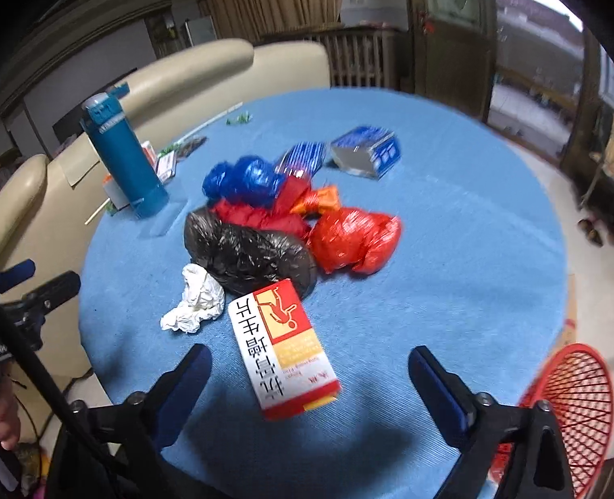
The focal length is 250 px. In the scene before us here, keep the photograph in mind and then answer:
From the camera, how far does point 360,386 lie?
15.3cm

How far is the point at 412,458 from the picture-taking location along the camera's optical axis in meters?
0.111

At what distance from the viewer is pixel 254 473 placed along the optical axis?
117mm

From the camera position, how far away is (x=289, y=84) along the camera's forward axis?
29.74 inches

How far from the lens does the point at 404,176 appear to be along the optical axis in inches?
11.89

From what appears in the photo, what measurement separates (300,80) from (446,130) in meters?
0.626

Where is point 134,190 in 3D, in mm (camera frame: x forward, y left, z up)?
(298, 257, 96)

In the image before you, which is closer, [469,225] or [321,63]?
[469,225]

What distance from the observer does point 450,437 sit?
5.7 centimetres

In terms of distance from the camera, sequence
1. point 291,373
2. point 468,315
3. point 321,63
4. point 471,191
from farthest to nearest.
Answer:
point 321,63 → point 471,191 → point 468,315 → point 291,373

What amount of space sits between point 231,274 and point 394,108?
531mm

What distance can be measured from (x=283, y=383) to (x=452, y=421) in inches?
3.54

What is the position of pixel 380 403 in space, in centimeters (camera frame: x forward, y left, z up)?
(14.2, -5.2, -10.6)

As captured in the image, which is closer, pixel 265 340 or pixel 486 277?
pixel 265 340

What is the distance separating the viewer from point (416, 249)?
22.3cm

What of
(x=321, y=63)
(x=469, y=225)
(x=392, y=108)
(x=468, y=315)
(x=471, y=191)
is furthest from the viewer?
(x=321, y=63)

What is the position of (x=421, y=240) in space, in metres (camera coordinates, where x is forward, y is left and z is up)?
(0.230, -0.115, 0.011)

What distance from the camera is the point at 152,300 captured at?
0.752 feet

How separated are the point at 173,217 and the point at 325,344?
277mm

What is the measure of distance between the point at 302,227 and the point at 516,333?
21.9 centimetres

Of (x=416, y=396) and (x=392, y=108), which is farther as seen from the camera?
(x=392, y=108)

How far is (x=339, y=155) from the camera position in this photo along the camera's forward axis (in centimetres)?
30.8

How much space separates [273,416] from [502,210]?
0.335 meters
